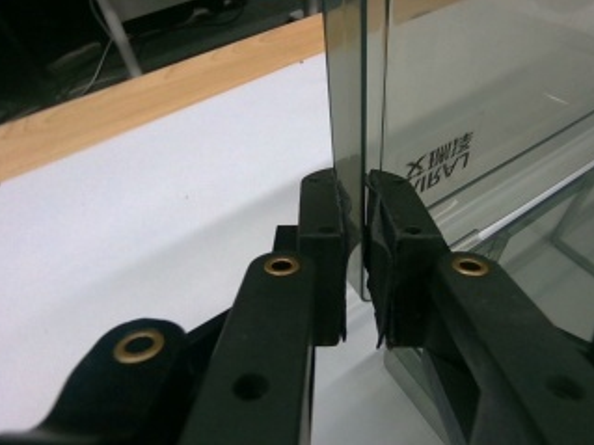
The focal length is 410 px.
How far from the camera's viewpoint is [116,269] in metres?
0.19

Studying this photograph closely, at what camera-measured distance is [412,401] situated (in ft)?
0.45

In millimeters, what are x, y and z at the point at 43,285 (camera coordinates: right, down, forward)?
(-112, 28, 187)

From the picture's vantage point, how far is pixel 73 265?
0.634 ft

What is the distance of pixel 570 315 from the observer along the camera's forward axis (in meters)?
0.15

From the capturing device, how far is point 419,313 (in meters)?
0.09

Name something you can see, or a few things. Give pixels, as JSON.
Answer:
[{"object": "thin lid wall", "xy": [509, 101]}]

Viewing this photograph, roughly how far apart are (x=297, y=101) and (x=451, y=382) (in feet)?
0.71

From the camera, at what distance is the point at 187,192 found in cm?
21.6

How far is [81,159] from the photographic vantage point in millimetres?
243

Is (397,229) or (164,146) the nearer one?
(397,229)

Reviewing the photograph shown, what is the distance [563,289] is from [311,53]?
26.7 cm

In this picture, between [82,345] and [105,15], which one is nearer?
[82,345]

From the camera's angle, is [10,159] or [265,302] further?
[10,159]

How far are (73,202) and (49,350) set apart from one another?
85 millimetres

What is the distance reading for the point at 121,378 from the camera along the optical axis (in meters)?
0.06

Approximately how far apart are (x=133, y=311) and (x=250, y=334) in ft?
0.42

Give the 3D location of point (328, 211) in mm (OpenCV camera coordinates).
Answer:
(7, -3, 92)
